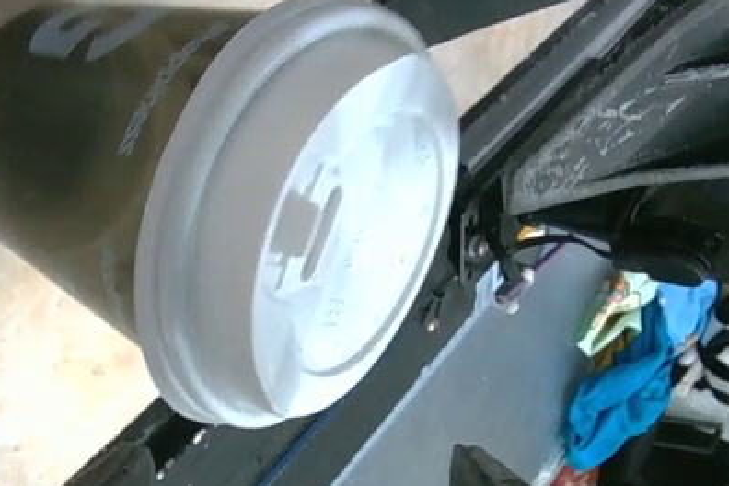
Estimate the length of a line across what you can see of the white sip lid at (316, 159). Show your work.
True span ≈ 8.7 cm
Edges: (204, 420), (383, 8)
Span in the image = sqrt((383 - 204)^2 + (420 - 8)^2) = 449 px
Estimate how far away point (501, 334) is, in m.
0.59
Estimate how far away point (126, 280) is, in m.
0.15
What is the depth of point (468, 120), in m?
0.43
